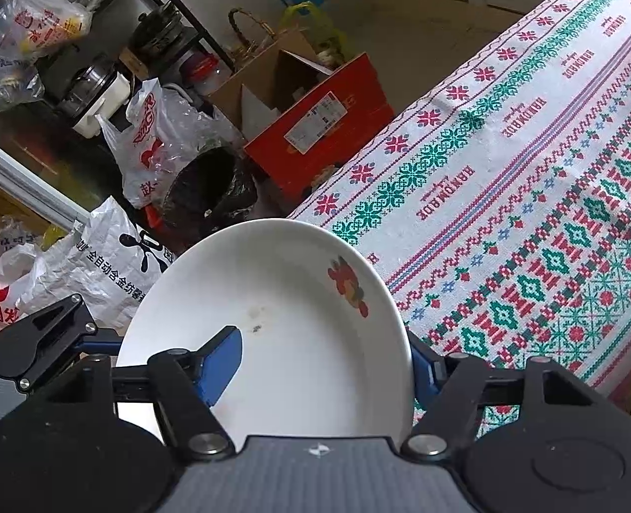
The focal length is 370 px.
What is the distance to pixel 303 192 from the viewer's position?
80.3 cm

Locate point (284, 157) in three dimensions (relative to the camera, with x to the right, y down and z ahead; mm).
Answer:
(-62, -197, 726)

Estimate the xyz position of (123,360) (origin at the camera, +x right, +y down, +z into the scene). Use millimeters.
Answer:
(-108, 59, 184)

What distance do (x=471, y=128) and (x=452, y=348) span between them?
0.422ft

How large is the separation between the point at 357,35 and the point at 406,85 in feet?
1.51

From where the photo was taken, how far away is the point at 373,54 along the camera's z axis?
1219 mm

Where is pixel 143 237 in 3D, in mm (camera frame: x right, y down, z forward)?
(-380, -41, 761)

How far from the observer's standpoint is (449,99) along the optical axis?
0.21 meters

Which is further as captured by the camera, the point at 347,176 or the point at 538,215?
the point at 347,176

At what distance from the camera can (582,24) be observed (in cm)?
18.4

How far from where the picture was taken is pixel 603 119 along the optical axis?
15.6cm

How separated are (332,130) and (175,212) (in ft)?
1.49

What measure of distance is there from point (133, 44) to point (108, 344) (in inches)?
53.05

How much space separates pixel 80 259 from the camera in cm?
64.1

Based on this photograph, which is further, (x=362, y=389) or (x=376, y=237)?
(x=376, y=237)

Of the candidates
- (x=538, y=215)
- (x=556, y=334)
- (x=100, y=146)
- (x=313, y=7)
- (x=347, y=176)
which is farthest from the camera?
(x=100, y=146)

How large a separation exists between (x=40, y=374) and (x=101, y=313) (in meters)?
0.58

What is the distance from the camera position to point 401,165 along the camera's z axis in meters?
0.21

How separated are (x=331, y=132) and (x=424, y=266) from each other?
616 millimetres

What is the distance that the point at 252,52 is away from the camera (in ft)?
3.69

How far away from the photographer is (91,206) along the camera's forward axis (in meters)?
1.05

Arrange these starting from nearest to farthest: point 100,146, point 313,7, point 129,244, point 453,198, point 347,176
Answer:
point 453,198, point 347,176, point 129,244, point 313,7, point 100,146

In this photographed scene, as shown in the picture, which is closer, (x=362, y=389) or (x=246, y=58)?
(x=362, y=389)
